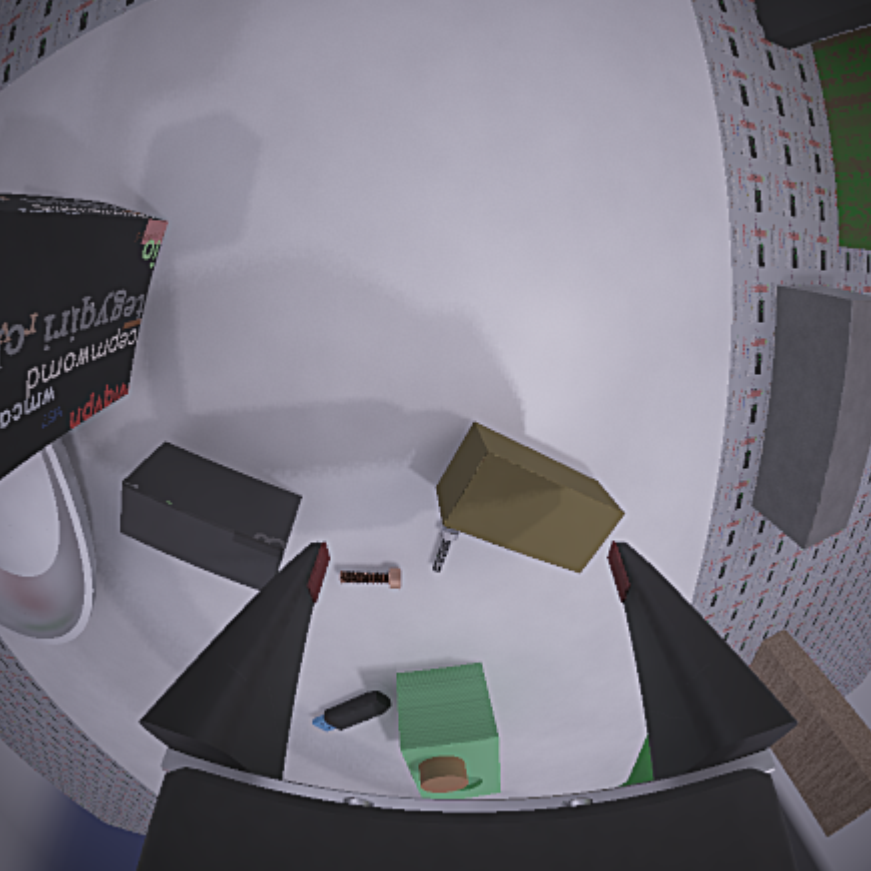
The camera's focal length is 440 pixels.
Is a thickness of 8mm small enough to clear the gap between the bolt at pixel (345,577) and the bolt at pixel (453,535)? yep
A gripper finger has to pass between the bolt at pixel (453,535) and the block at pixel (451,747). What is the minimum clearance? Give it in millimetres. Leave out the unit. 74
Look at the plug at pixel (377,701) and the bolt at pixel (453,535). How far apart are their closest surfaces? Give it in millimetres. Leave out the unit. 97
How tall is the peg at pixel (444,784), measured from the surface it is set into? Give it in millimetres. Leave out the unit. 12
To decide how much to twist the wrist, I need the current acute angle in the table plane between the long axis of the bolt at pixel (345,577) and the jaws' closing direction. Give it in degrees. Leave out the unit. 5
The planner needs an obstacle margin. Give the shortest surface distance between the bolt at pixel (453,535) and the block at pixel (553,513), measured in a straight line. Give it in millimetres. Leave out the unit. 12
